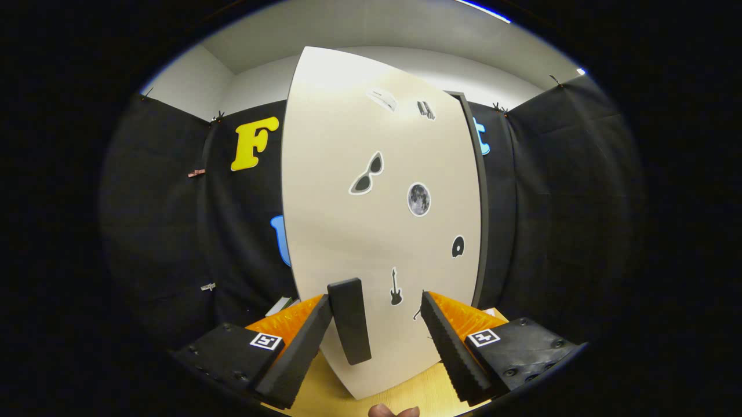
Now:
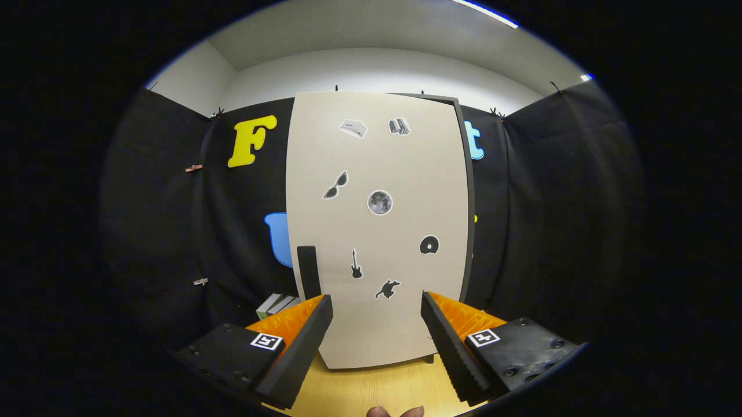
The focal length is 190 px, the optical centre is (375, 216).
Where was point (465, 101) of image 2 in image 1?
[468, 96]
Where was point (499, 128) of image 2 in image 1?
[503, 122]
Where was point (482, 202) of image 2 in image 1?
[491, 197]
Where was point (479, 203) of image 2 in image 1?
[490, 198]
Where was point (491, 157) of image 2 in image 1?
[496, 152]
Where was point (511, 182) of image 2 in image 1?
[518, 177]
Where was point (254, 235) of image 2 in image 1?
[260, 239]
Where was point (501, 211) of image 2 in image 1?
[509, 207]
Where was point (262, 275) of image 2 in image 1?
[271, 279]
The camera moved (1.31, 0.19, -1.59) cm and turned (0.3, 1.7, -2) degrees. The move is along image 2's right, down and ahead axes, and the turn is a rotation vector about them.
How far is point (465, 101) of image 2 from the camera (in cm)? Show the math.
In image 1: (468, 96)
Lens distortion: too large to triangulate
Depth ~ 99.5 cm
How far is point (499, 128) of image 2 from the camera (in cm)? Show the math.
In image 1: (503, 122)
Lens distortion: too large to triangulate
Depth ~ 103.5 cm
